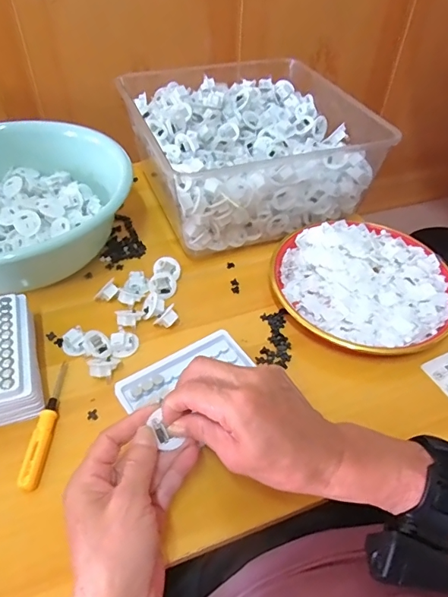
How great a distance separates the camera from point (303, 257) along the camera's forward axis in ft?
1.812

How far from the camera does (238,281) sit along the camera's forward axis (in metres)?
0.548

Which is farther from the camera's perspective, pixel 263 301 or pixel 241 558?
pixel 263 301

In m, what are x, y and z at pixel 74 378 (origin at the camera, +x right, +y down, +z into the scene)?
(-0.152, 0.081, 0.447)

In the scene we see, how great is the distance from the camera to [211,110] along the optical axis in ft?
1.975

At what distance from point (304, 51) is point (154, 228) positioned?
1.982 feet

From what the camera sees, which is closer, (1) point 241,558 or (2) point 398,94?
(1) point 241,558

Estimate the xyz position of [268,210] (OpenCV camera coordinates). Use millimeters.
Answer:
(55, -109, 544)

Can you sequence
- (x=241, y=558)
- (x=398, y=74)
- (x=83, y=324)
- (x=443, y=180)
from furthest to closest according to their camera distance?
1. (x=443, y=180)
2. (x=398, y=74)
3. (x=83, y=324)
4. (x=241, y=558)

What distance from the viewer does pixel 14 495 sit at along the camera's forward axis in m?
0.372

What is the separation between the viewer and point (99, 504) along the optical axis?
295 mm

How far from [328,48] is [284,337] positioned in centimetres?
75.9

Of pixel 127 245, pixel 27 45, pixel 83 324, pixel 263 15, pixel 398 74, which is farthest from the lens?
pixel 398 74

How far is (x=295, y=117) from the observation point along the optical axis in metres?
0.638

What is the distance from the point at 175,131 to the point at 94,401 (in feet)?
1.144

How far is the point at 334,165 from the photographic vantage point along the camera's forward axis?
56.7 cm

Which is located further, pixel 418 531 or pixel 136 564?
pixel 418 531

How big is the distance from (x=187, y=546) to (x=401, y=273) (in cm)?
38.8

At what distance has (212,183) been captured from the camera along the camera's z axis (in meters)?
0.505

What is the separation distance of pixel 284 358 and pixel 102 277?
0.795 ft

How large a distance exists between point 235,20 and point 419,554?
0.911 metres

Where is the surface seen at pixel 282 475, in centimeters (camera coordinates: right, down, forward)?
(4.0, 12.2, 30.3)

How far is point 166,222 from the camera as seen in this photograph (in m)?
0.616
